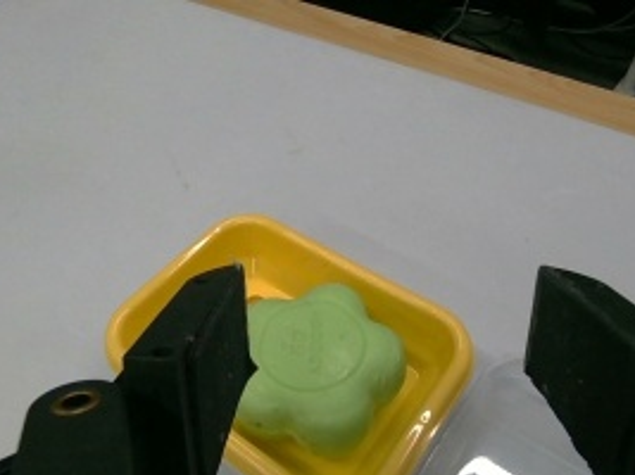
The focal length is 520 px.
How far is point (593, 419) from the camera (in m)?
0.082
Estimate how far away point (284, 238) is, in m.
0.232
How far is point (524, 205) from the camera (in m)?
0.289
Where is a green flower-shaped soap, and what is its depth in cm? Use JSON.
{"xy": [329, 355], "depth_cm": 18.1}
